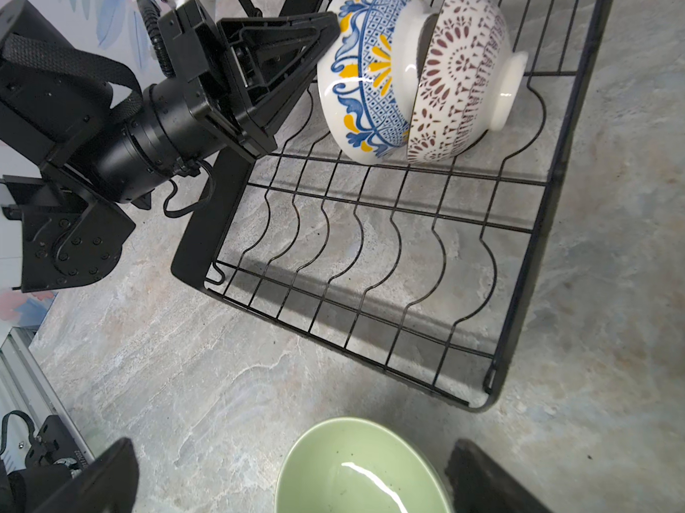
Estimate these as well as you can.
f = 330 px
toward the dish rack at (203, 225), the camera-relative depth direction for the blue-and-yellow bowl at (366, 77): farther
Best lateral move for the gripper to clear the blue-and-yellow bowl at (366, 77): left.
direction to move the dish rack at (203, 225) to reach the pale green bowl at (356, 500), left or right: right
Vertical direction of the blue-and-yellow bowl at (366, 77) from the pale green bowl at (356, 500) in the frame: up
